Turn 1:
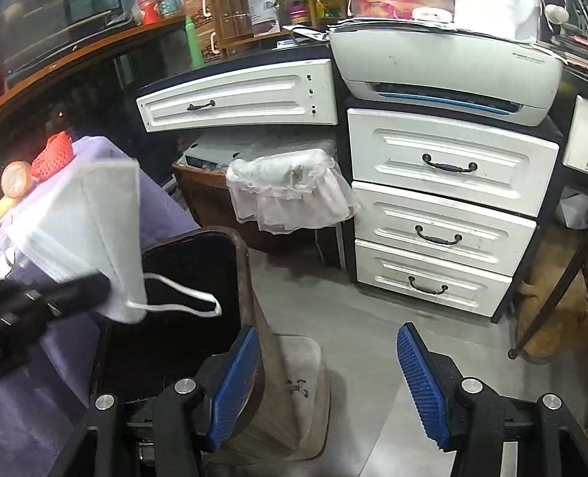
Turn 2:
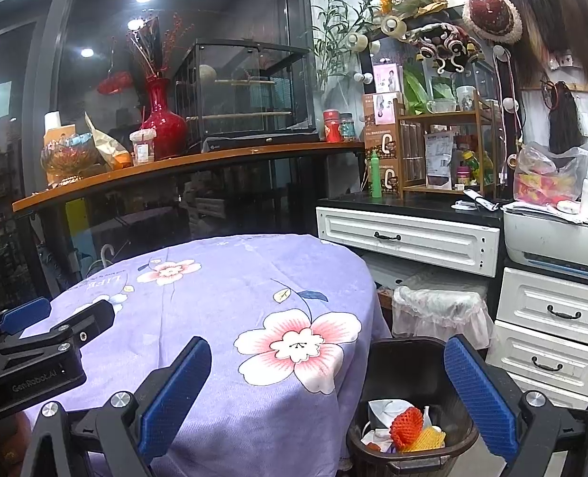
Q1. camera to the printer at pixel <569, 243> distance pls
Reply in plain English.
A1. From the viewpoint of this photo, the printer at pixel <569, 243> is 18.1 inches away.

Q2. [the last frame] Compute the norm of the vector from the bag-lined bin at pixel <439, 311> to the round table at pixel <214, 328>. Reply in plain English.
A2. distance from the bag-lined bin at pixel <439, 311> to the round table at pixel <214, 328> is roughly 28.5 inches

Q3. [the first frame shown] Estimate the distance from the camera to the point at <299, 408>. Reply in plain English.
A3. The camera sees the point at <299, 408> at a depth of 18.2 inches.

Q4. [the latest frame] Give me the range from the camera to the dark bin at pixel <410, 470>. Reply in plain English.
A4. The camera is separated from the dark bin at pixel <410, 470> by 10.7 inches.

